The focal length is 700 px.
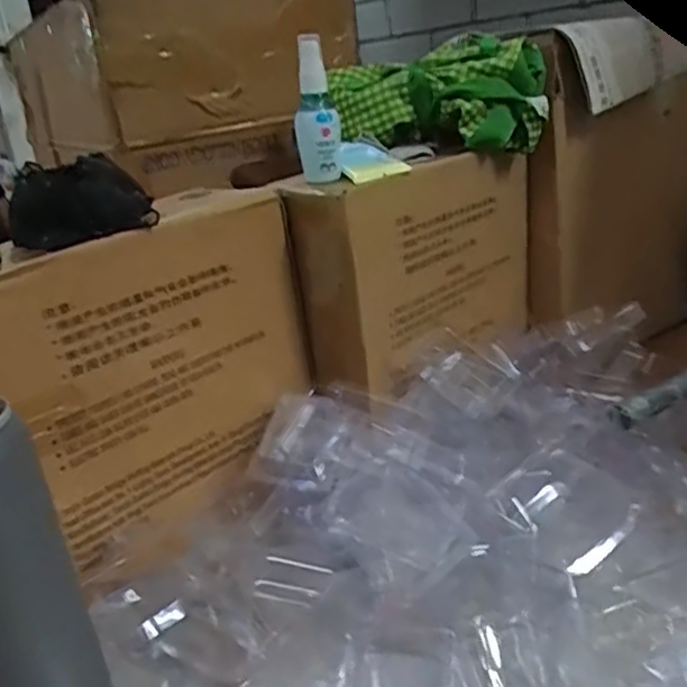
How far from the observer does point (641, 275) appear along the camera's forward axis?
855 millimetres

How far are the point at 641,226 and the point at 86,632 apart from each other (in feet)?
2.377

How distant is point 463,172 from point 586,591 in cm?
40.3

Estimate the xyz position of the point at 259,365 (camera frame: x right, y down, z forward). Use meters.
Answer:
(-0.074, 0.019, 0.622)

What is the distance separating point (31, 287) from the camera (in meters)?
0.466

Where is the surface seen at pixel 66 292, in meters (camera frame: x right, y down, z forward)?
(-0.192, -0.036, 0.487)

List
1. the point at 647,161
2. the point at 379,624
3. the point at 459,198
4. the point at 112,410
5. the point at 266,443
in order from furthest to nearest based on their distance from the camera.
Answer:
1. the point at 647,161
2. the point at 459,198
3. the point at 266,443
4. the point at 112,410
5. the point at 379,624

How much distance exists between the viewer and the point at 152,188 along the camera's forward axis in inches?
30.27

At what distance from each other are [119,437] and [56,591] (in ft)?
0.424

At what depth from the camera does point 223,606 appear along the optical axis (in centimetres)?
52.6

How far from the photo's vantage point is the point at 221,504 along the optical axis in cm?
58.6

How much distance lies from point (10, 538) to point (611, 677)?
1.196ft

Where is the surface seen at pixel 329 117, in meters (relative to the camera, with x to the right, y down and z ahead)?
(-0.012, -0.195, 0.604)

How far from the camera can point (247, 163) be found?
84.5 centimetres

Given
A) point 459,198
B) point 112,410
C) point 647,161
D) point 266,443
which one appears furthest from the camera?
point 647,161

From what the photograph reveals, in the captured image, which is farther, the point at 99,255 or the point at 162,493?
the point at 162,493

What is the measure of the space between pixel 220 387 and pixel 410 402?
0.173 meters

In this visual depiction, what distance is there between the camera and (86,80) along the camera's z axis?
785 mm

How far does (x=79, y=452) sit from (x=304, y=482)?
17.5 cm

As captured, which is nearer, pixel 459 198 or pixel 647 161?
pixel 459 198

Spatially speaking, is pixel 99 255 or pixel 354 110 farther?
pixel 354 110

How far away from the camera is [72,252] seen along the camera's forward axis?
48.8cm

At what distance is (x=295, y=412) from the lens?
627 millimetres
